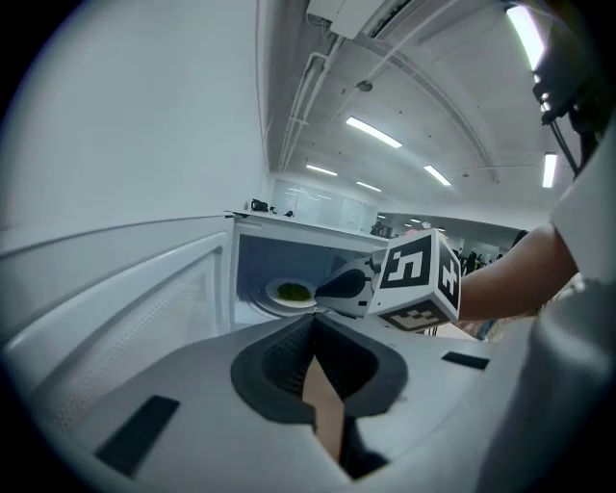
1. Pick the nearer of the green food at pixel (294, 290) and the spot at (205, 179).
The green food at pixel (294, 290)
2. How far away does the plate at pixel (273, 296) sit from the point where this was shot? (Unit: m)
0.352 m
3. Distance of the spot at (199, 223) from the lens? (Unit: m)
0.109 m
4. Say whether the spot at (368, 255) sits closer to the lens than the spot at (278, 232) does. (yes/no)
No
